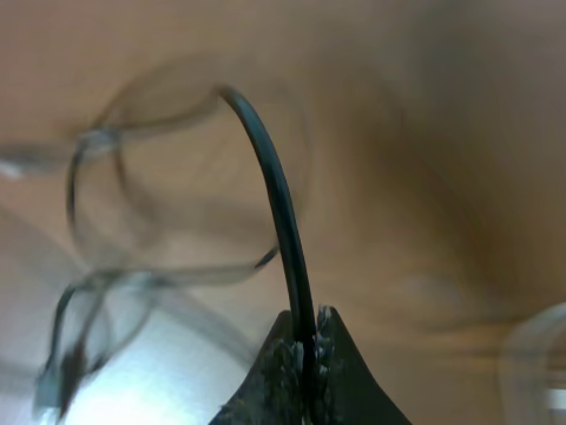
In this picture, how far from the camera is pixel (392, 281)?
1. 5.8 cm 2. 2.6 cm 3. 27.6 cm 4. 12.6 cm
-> 3.
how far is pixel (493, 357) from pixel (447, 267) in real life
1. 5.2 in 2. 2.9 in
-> 2.
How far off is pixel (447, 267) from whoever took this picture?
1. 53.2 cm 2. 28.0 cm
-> 2.
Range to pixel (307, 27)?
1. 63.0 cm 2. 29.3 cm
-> 2.
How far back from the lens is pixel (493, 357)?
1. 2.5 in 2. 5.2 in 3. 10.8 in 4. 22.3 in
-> 3.
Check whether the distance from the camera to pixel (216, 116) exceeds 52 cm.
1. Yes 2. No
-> 2.
